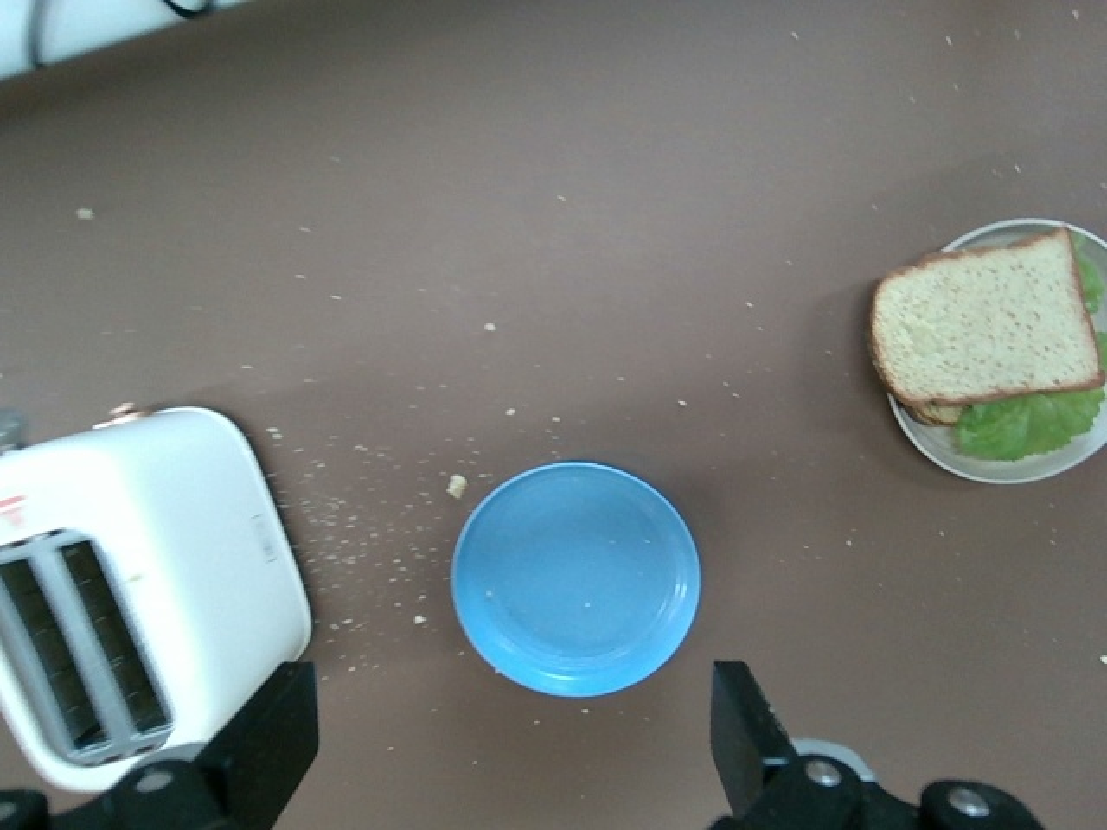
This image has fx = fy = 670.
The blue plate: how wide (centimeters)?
roughly 19.6 cm
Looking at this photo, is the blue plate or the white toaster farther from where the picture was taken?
the blue plate
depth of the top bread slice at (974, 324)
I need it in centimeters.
roughly 46.8 cm
